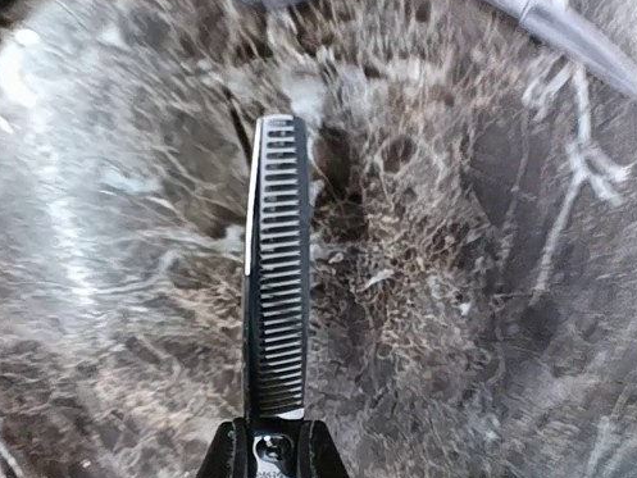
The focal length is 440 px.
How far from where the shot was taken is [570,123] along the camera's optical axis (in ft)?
0.391

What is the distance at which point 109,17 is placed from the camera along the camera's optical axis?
91 mm

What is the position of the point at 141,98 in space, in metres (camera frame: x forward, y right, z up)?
(0.098, -0.043, 0.035)

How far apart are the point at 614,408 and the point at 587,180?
0.370 ft

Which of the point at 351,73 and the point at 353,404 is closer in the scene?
the point at 351,73

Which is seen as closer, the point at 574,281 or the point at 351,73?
the point at 351,73

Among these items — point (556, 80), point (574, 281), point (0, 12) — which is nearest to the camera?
point (0, 12)

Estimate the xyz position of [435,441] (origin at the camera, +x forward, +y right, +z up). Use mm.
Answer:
(144, 43, -72)

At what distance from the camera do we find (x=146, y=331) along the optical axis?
0.376 feet

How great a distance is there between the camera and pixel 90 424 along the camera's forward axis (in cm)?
12.0

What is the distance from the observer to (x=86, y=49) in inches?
3.62

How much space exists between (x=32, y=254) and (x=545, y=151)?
0.152 metres

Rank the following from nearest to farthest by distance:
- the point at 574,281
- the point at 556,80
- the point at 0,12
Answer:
1. the point at 0,12
2. the point at 556,80
3. the point at 574,281

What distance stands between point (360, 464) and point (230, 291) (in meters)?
0.080

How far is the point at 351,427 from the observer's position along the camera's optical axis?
0.443 feet

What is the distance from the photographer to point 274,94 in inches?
4.07

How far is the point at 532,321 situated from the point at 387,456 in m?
0.068

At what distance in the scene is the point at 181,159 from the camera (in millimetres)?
104

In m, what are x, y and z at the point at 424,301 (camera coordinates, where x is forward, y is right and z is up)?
(0.126, 0.031, -0.018)

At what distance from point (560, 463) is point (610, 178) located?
0.418ft

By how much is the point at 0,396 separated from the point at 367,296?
0.408 ft

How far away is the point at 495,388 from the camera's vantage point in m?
0.141

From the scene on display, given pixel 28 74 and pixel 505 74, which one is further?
pixel 505 74
